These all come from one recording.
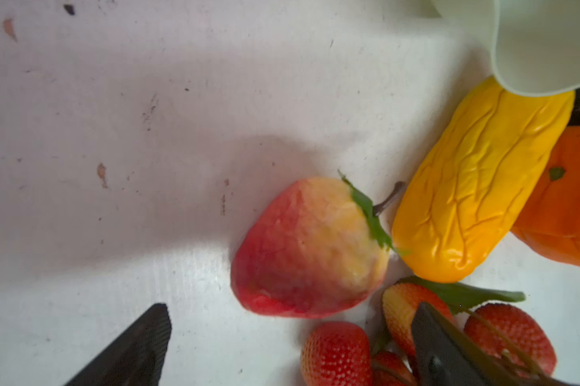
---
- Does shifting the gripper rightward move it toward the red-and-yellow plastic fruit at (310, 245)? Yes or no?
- yes
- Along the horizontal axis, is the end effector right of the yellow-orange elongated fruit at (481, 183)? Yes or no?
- no
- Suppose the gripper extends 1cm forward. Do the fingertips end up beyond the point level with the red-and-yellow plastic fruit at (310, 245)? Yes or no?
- no
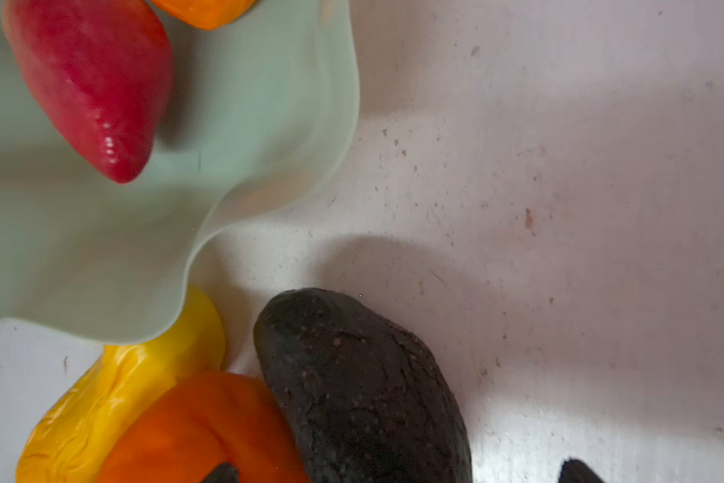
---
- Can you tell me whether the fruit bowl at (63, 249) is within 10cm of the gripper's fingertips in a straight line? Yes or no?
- no
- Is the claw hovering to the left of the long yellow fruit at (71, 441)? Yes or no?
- no
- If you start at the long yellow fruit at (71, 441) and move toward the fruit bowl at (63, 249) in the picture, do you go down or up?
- up
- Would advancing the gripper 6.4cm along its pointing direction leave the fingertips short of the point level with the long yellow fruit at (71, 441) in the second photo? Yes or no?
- no
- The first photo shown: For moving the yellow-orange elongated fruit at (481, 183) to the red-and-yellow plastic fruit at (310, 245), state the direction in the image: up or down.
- down
